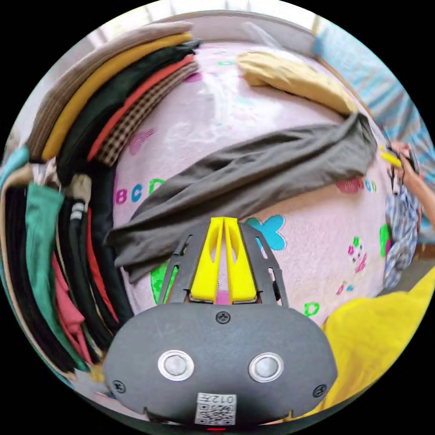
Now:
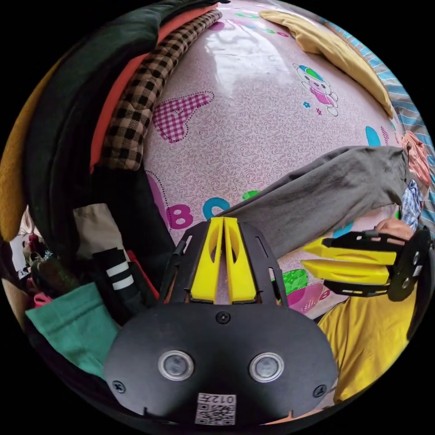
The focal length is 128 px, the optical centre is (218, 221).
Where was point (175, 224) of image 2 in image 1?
[117, 201]
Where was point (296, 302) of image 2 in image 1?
hidden
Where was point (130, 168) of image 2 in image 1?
[106, 163]
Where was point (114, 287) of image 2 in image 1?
[69, 216]
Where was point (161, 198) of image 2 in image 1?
[116, 185]
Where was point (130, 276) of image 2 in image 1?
[79, 213]
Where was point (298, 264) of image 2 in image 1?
hidden
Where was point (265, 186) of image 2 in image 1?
[167, 177]
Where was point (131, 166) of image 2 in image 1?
[106, 162]
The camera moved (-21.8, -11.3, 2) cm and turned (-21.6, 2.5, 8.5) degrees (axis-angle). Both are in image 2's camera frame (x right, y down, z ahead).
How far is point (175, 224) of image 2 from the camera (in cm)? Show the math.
In image 1: (117, 201)
Lens distortion: too large to triangulate
Estimated depth ~ 21.2 cm
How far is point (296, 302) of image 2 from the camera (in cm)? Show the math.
In image 1: hidden, so can't triangulate
Estimated depth ~ 26.7 cm
